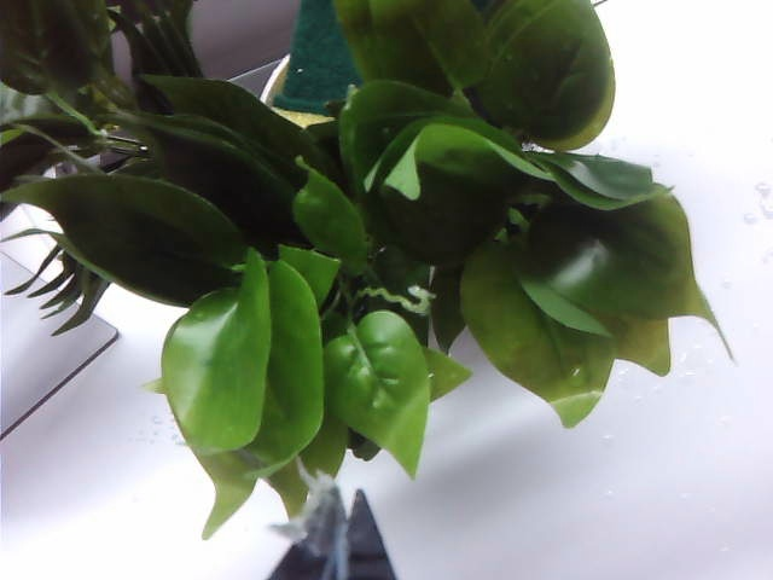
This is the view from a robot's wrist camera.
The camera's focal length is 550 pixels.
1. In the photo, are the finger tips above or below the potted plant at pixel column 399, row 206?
In the photo, the finger tips are below the potted plant at pixel column 399, row 206.
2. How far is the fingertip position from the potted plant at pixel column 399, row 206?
0.092 m, roughly.
